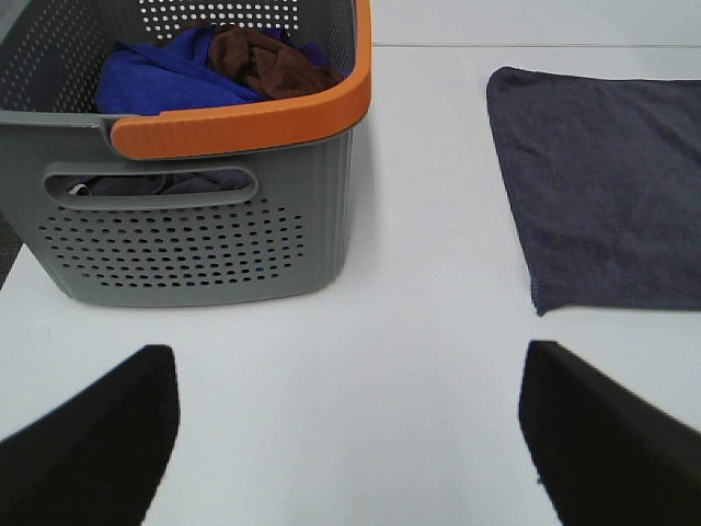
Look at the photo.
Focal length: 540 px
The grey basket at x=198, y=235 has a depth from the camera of 35.6 centimetres.
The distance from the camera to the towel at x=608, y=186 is 52.8 centimetres.
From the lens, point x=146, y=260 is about 37.5 centimetres away.
